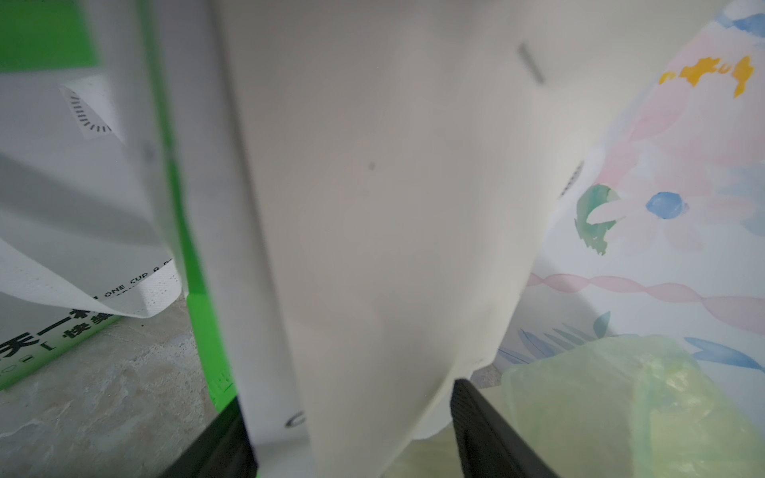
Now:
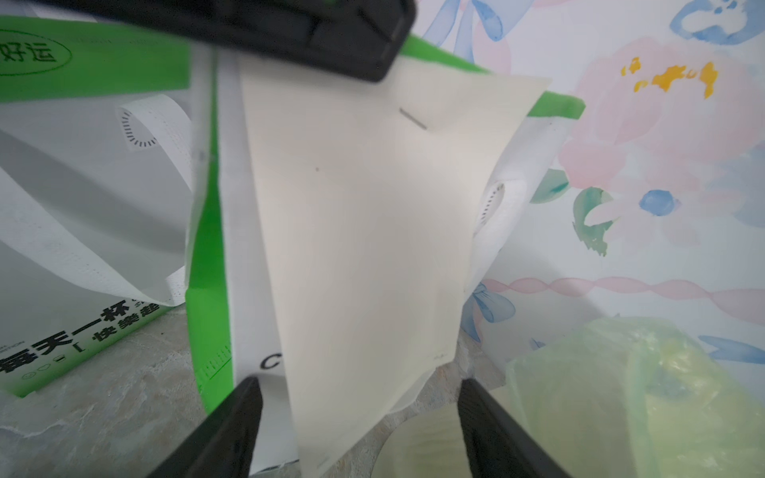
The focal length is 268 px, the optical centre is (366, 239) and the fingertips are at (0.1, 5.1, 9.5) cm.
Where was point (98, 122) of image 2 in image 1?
[40, 104]
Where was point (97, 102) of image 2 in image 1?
[34, 78]
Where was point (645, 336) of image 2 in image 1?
[651, 362]
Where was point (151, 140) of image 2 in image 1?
[106, 126]
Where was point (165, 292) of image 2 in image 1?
[137, 300]
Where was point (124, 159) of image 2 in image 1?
[78, 146]
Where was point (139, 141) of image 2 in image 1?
[96, 126]
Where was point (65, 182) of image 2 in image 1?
[6, 177]
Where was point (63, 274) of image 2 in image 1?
[10, 292]
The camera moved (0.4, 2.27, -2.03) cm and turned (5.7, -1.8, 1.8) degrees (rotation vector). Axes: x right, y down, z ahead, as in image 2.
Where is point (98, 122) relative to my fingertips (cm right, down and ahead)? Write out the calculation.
In image 1: (40, 104)
Lens distortion: small
Without the rotation = (40, 104) rotated by (-5.7, 1.8, -1.8) degrees = (69, 149)
Shift in x = 69 - 98 = -29 px
Pixels from centre = 69 - 366 = -297 px
Depth = (focal length * move right - pixels from centre * move ahead) / shift = (268 * 0.4 - (-297) * (-2.03)) / (-29) = (107.2 - 602.91) / (-29) = -495.71 / (-29) = 17.1 cm
Right of the camera ≈ -17.1 cm
Down from the camera ≈ -7.0 cm
From the fingertips = (right, down, depth) - fingertips = (-17.1, -7.0, 17.1) - (0.1, 5.1, 9.5) = (-17.2, -12.1, 7.6) cm
Between the fingers? no
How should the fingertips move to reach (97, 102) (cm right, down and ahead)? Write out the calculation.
In image 1: (34, 78)
Lens distortion: small
Without the rotation = (34, 78) rotated by (-5.7, 1.8, -1.8) degrees = (66, 127)
Shift in x = 66 - 97 = -31 px
Pixels from centre = 66 - 366 = -300 px
Depth = (focal length * move right - pixels from centre * move ahead) / shift = (268 * 0.4 - (-300) * (-2.03)) / (-31) = (107.2 - 609) / (-31) = -501.8 / (-31) = 16.2 cm
Right of the camera ≈ -16.3 cm
Down from the camera ≈ -7.8 cm
From the fingertips = (right, down, depth) - fingertips = (-16.3, -7.8, 16.2) - (0.1, 5.1, 9.5) = (-16.4, -12.9, 6.7) cm
Between the fingers? no
